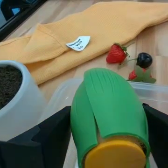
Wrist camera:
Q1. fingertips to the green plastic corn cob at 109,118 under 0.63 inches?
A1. no

